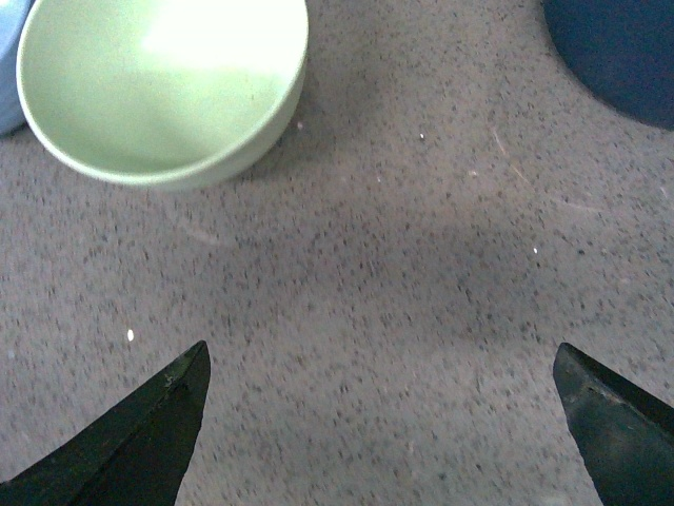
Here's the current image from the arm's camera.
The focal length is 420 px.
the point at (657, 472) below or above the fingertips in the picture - below
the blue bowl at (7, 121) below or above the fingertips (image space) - above
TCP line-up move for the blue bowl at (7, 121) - 18.8cm left; 2.1cm up
